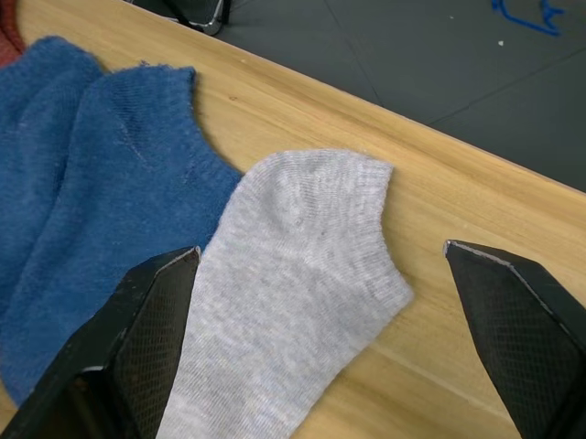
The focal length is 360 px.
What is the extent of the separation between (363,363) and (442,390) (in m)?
0.035

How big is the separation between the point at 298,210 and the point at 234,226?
0.097 feet

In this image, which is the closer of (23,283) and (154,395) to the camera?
(154,395)

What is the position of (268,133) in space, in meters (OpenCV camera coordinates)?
(-0.012, -0.040, 0.175)

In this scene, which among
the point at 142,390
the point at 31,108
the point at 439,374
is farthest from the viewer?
the point at 31,108

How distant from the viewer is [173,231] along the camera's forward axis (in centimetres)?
16.4

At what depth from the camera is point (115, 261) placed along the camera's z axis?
164 millimetres

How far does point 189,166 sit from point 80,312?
83 mm

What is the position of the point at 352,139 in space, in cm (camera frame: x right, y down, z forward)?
(2.8, -3.7, 17.1)

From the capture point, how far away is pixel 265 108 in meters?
0.178

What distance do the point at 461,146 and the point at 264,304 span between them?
4.52 inches

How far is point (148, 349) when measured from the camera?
0.068 metres

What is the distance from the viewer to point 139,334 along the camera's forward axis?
64 millimetres

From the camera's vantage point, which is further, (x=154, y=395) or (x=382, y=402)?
(x=382, y=402)

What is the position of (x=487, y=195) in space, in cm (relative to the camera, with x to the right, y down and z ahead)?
(8.7, -0.9, 15.9)

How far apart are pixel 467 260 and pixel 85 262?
0.522ft

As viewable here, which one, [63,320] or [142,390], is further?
[63,320]

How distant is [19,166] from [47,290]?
0.206 feet

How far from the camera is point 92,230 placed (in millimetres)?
167

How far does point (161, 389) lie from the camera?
0.238 feet

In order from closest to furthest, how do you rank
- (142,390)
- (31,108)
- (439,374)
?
(142,390)
(439,374)
(31,108)

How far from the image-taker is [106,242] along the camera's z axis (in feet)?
0.543

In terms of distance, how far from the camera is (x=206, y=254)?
6.33 inches
